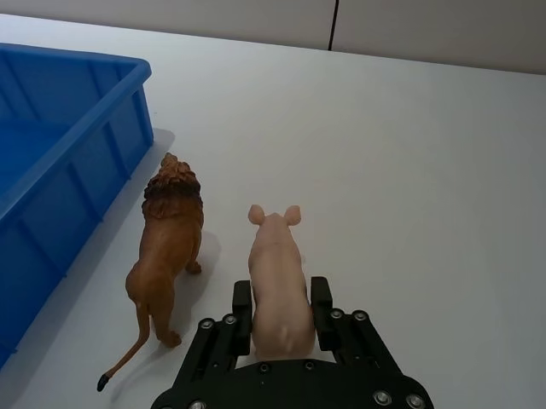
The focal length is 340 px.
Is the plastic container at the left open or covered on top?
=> It is open on top, with no lid on it.
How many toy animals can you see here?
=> There are two toy animals in view.
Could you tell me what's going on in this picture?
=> A black gripper reaches in from the bottom of the view, with a pink toy pig between its fingers. A brown toy lion stands to the left of the pig, next to a blue plastic container. Everything is on a plain white surface with a pale wall behind it.
For this photo, is the spot at pixel 275,256 or the blue box at pixel 51,60 closer to the camera?
=> The spot at pixel 275,256
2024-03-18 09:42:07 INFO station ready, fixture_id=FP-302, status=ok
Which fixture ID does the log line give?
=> The fixture ID in the log line is FP-302.
